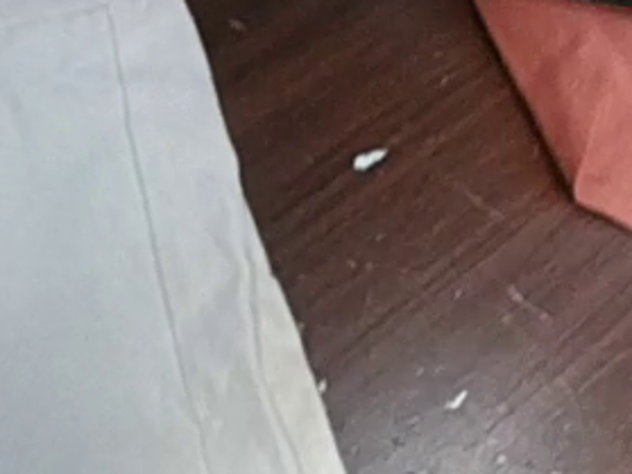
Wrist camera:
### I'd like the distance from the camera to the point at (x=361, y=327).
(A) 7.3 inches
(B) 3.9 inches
A

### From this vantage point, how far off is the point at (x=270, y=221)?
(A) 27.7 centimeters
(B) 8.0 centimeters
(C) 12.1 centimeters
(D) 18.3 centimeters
D

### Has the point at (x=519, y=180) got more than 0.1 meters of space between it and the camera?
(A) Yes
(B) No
A

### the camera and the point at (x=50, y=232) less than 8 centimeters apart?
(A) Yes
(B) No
B

